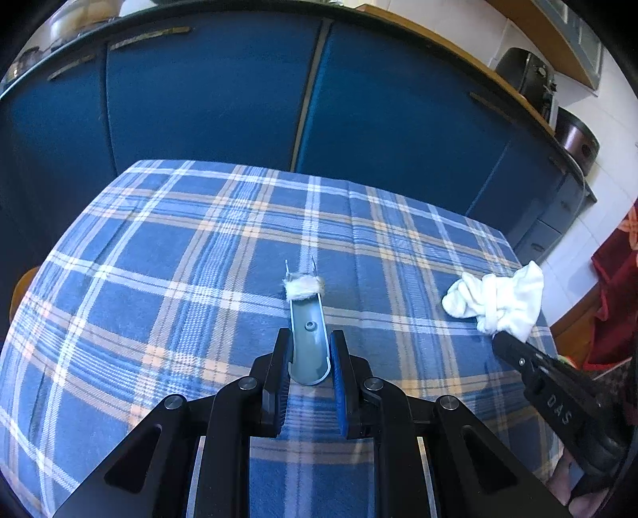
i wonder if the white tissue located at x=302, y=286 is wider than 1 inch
No.
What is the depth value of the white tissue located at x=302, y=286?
Roughly 13 centimeters.
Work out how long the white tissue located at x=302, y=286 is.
Roughly 2 centimeters.
